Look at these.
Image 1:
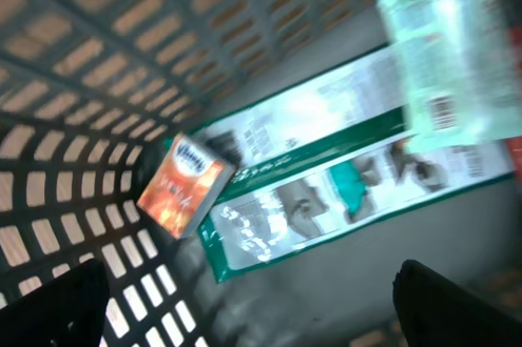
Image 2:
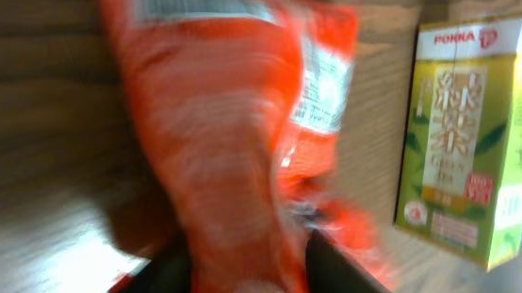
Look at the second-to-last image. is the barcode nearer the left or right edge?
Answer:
right
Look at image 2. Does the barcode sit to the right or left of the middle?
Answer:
left
